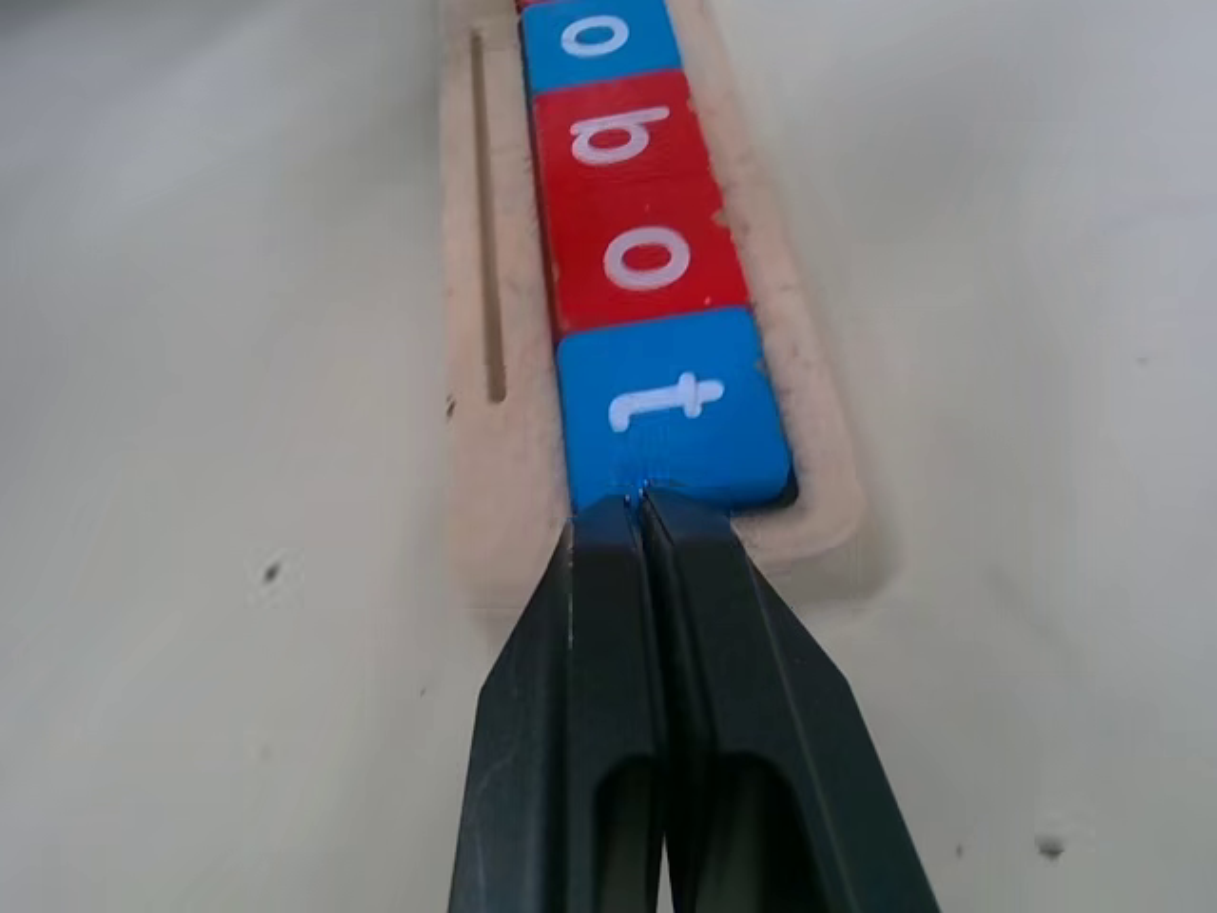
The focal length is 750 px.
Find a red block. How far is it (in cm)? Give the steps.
Position in the image: (622, 132)
Edge pixels: (539, 148), (696, 121)
Span in pixels = sqrt((696 - 539)^2 + (148 - 121)^2) = 159 px
Physical span: about 2.9 cm
Distance from the camera = focal length * physical span / span in pixels = 750 * 2.9 / 159 = 13.7 cm
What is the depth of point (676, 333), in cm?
11.2
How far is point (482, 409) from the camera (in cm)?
11.7
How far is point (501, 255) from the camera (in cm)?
13.3
